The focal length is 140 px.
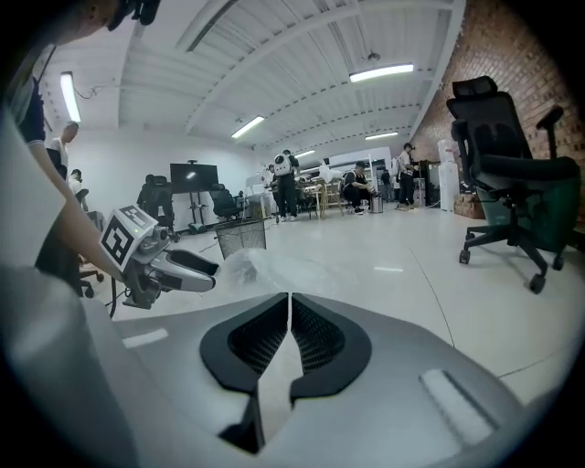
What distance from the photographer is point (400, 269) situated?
0.499 m

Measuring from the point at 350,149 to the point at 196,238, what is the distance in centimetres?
612.4

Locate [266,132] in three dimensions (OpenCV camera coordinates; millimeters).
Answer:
(-856, -3249, 3984)

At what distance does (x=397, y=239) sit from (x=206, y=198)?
403.9 centimetres

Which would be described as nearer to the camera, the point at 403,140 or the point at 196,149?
the point at 196,149

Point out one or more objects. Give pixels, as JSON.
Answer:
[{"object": "hairline slit", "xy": [289, 314]}]

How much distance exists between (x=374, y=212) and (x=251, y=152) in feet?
15.434

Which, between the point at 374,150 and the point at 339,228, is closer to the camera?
the point at 339,228

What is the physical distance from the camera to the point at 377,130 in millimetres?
3959

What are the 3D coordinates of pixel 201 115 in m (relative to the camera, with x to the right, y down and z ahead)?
(-2.099, -2.647, 2.292)

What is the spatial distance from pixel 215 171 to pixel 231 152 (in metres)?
1.324

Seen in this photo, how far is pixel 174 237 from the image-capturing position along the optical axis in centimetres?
208.3

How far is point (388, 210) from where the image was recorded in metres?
2.561

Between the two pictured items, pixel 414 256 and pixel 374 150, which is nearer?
pixel 414 256

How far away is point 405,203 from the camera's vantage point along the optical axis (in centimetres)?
297.8

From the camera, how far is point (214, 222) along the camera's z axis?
3.594 metres

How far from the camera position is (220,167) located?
12.326 feet

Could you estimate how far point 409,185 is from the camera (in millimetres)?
2692
